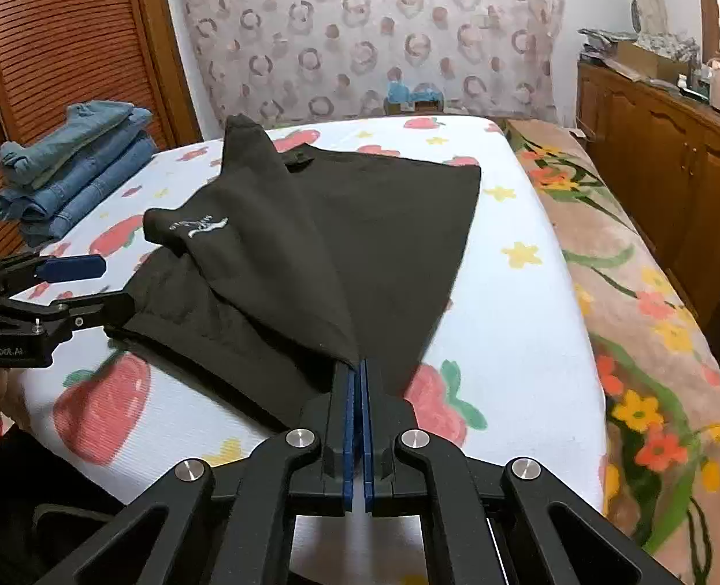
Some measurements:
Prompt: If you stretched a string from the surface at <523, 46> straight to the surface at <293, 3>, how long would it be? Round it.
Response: Just about 134 cm.

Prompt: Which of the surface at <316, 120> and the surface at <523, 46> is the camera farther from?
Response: The surface at <316, 120> sits farther back.

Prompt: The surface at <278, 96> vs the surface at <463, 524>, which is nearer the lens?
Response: Should be the surface at <463, 524>.

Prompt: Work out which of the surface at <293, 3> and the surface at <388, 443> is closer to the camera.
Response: The surface at <388, 443> sits closer.

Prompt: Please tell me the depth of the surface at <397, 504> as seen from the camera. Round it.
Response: It's roughly 7 cm from the lens.

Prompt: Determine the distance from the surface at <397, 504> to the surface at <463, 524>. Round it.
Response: ~2 cm

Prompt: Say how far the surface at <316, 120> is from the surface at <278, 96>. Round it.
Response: Best guess: 29 cm.

